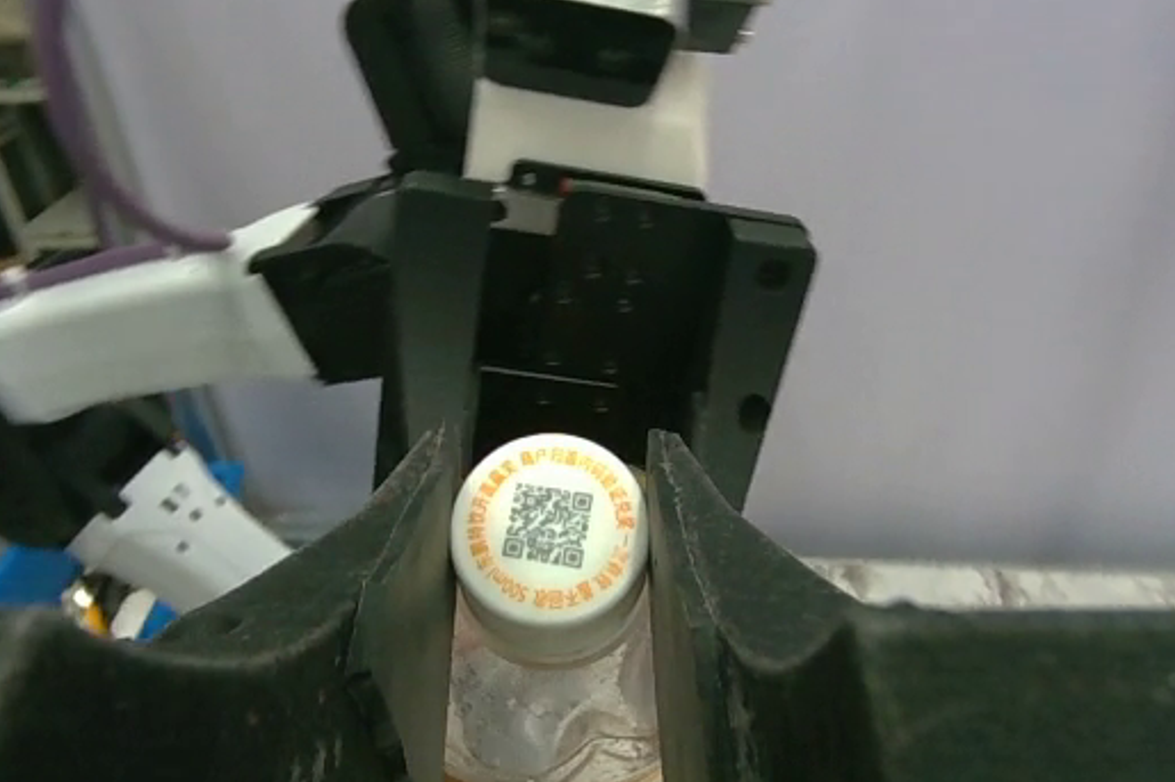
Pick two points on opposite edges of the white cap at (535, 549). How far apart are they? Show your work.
Physical size ≈ 2.0 cm
Edges: (452, 549), (646, 549)
Size in pixels = 646 - 452 = 194 px
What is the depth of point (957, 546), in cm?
79.3
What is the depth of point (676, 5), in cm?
17.9
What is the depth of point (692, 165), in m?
0.22
